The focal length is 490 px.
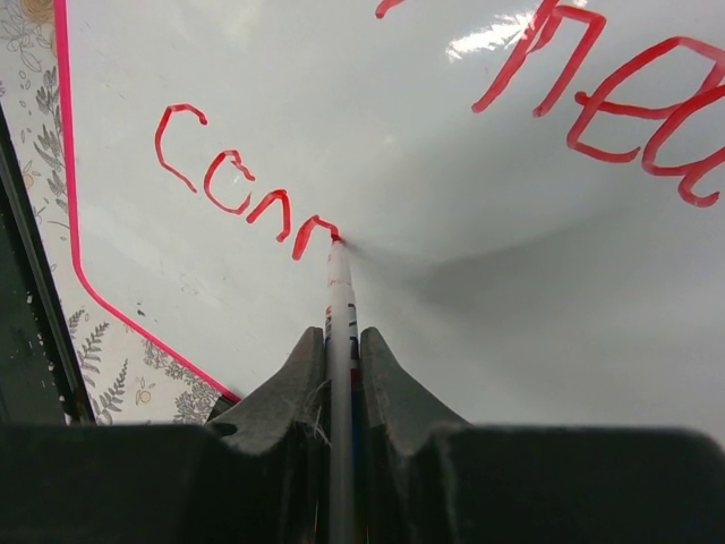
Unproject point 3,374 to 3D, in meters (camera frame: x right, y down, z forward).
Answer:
(-0.247, 0.071, 0.325)

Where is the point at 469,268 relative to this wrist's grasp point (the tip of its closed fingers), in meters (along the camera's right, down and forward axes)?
(0.044, -0.021, 0.026)

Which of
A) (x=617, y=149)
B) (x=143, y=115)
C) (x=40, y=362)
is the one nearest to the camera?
(x=617, y=149)

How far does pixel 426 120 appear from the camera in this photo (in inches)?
6.21

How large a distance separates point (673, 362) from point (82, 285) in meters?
0.313

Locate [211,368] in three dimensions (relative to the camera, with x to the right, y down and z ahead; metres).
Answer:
(-0.090, 0.058, 0.288)

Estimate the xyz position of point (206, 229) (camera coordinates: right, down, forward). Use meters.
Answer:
(-0.073, -0.020, 0.226)

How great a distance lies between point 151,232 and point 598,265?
202 mm

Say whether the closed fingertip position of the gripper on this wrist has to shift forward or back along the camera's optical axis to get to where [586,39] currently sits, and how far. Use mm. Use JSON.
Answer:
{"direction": "back", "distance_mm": 20}

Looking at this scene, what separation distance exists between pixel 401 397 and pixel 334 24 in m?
0.121

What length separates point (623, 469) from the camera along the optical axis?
1.21 inches

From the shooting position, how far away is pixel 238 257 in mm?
226

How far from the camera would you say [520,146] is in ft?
0.490

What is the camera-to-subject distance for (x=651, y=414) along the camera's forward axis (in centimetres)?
17.5

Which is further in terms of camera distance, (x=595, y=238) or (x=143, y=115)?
(x=143, y=115)

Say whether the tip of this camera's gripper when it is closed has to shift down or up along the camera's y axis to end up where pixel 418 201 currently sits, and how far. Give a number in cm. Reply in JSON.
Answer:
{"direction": "up", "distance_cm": 4.4}

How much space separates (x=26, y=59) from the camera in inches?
13.53

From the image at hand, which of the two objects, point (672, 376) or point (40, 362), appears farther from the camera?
point (40, 362)

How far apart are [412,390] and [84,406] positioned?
313 mm

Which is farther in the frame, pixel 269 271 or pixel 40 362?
pixel 40 362

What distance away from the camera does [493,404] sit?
0.675 feet

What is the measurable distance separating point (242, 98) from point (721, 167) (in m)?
0.154

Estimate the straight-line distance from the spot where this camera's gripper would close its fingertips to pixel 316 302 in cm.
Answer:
7.0

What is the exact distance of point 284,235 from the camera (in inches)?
8.15

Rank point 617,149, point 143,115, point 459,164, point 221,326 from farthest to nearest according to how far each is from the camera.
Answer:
point 221,326 → point 143,115 → point 459,164 → point 617,149

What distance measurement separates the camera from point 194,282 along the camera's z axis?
0.824 ft

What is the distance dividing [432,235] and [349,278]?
0.033m
